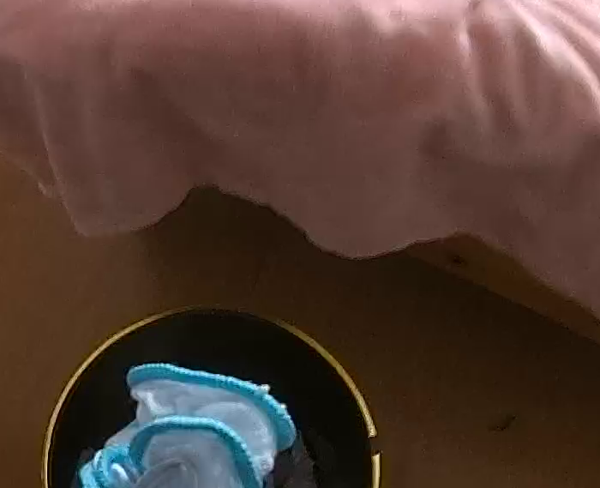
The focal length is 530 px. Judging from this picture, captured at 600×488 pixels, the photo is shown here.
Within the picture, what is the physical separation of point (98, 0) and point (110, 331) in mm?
451

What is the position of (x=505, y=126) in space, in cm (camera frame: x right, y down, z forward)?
(11.2, -6.5, 26.4)

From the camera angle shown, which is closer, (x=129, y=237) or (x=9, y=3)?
(x=9, y=3)

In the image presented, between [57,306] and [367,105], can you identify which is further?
[57,306]

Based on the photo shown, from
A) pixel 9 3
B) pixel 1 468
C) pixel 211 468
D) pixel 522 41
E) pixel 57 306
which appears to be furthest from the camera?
pixel 57 306

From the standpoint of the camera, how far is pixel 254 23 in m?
0.253

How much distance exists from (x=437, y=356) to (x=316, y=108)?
0.430 meters

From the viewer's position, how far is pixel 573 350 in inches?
24.96

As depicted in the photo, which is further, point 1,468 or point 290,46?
point 1,468

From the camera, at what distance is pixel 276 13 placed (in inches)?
9.93

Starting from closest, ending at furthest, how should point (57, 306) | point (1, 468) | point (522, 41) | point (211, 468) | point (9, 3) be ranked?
point (211, 468) → point (522, 41) → point (9, 3) → point (1, 468) → point (57, 306)

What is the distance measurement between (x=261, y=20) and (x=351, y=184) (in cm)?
11.9

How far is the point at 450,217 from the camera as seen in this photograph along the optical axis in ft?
1.188

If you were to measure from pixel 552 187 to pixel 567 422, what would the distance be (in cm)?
43.7

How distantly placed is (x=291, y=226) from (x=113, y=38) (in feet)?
1.456

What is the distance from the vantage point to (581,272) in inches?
13.94

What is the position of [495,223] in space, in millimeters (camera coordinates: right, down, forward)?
(141, -19, 358)

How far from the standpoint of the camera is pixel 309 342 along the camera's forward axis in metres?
0.372

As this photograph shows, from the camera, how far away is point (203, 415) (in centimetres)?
8.6

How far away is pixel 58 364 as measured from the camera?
23.44 inches

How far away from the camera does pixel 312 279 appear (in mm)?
659

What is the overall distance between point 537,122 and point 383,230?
14.5 cm

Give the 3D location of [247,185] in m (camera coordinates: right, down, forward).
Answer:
(-0.037, -0.042, 0.375)
